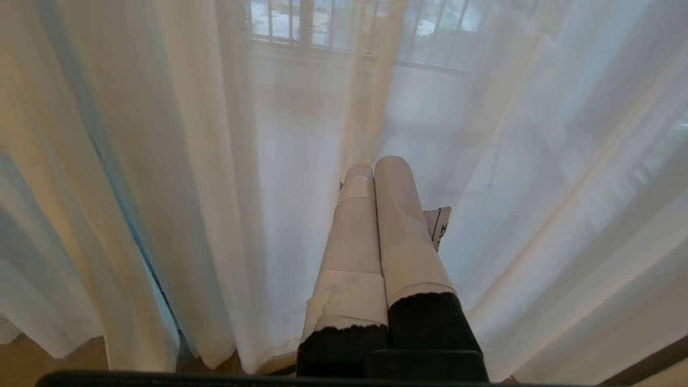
Is the separation between the spot at pixel (585, 333) and the camera under 0.3 m?
No.
Is the separation between the spot at pixel (623, 357) and the camera under 0.36 m?
No.
Is the separation between the spot at pixel (614, 329) and the camera under 2 m?
Yes.
Is the separation between the spot at pixel (658, 312) and the camera under 0.4 m?
No.
Is the separation between the spot at pixel (630, 325) and the camera under 2 m?
Yes.
For the log: distance between the spot at pixel (630, 325) and the spot at pixel (658, 312), in m? No need to be exact. Leave out the unit.
0.06
what's the real distance the spot at pixel (614, 329) to the spot at pixel (585, 333)
Give it in m. No need to be exact. Leave out the unit.
0.06
